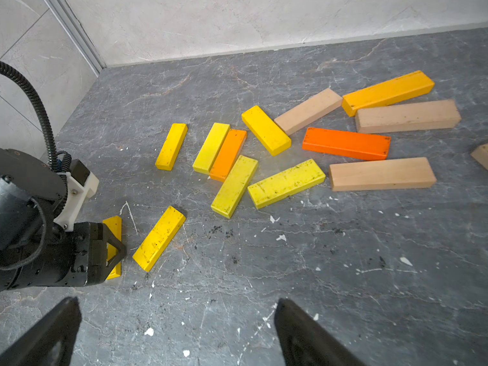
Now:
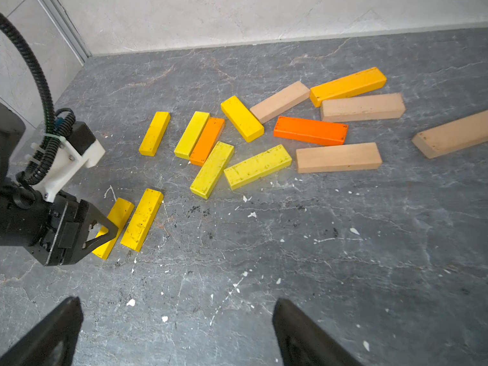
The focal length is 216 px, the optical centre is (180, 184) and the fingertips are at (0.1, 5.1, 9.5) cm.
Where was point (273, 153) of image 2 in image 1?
[303, 168]
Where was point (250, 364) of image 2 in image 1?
out of view
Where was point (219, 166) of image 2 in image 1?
[243, 182]
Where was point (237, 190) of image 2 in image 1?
[263, 209]
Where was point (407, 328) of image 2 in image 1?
out of view
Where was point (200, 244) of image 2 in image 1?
[223, 269]
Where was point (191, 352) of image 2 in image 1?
out of view
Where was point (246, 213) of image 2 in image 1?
[274, 235]
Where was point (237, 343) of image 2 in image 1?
out of view
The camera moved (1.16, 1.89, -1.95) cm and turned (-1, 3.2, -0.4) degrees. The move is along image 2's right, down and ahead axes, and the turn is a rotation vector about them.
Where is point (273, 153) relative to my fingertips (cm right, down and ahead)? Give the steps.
Match in image 1: (303, 168)
Lens distortion: small
Corrected for the turn = (303, 168) rotated by (1, -3.2, 0.4) degrees = (288, 166)
Disparity in x = 288 - 273 = 15 px
Pixels from centre = 288 - 180 = 108 px
Depth = (focal length * move right - pixels from centre * move ahead) / disparity = (216 * 1.16 - 108 * (-1.95)) / 15 = (250.56 - (-210.6)) / 15 = 461.16 / 15 = 30.7 cm
Right of the camera ~ 13.4 cm
Down from the camera ~ -4.2 cm
From the fingertips = (right, down, depth) - fingertips = (13.4, -4.2, 30.7) - (0.1, 5.1, 9.5) = (13.3, -9.3, 21.2) cm
Between the fingers? no
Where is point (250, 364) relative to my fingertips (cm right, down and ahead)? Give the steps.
Match in image 1: out of view, so can't triangulate
Depth by eye ~ 22.2 cm
Right of the camera ~ 7.3 cm
Down from the camera ~ 17.2 cm
From the fingertips = (right, down, depth) - fingertips = (7.3, 17.2, 22.2) - (0.1, 5.1, 9.5) = (7.2, 12.1, 12.7) cm
Between the fingers? no
